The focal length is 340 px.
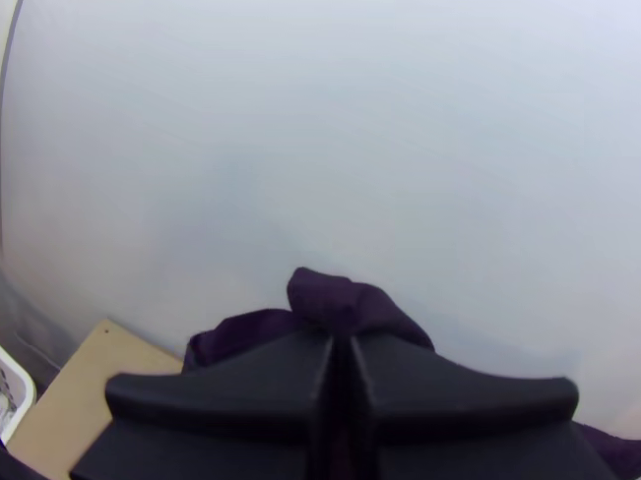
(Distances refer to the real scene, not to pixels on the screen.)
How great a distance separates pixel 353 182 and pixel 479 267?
22.6cm

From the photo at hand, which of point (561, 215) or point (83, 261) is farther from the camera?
point (83, 261)

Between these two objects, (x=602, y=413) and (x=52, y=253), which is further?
(x=602, y=413)

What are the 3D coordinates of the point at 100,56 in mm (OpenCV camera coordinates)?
(-317, -258, 356)

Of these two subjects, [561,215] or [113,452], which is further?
[561,215]

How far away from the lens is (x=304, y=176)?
1.384 feet

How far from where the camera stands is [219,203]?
44.8cm

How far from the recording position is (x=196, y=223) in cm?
46.5

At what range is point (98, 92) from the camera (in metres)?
0.38

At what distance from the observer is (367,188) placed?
0.42 meters

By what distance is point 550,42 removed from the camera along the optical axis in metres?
0.29

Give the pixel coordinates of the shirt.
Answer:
(349, 302)

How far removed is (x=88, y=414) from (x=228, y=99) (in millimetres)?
521

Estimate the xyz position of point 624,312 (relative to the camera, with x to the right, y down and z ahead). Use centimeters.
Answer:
(63.2, 15.4, 48.4)

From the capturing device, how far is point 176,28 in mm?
336

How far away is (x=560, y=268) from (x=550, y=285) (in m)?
0.04

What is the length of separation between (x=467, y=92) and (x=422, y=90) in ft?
0.18

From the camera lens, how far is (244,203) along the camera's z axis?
44.5 cm
